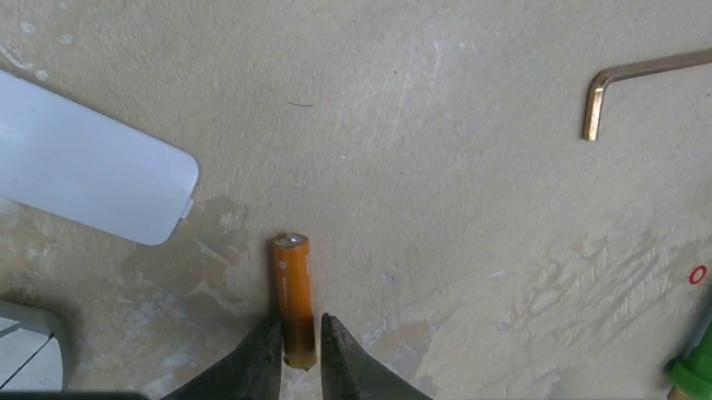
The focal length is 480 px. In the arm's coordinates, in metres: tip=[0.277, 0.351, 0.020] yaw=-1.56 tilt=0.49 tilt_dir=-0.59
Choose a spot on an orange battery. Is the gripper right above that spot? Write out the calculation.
Orange battery: at (290, 244)
Spot straight below the gripper: (297, 325)
Error right in the image ~ -0.002 m
Error up in the image ~ 0.027 m
Image right, in the arm's axes = (cos(yaw), sin(yaw)) = (cos(-1.56), sin(-1.56)) = (0.011, -1.000)
Image up, in the arm's axes = (-sin(yaw), cos(yaw)) = (1.000, 0.011)
Move = error right * image right + error up * image up = -0.002 * (0.011, -1.000) + 0.027 * (1.000, 0.011) = (0.027, 0.002) m
Target = tip + move = (0.277, 0.351) + (0.027, 0.002) = (0.304, 0.353) m
Distance to move = sqrt(0.027**2 + 0.002**2) = 0.027 m
Lined up (within 0.02 m)? 0.027 >= 0.02, so no
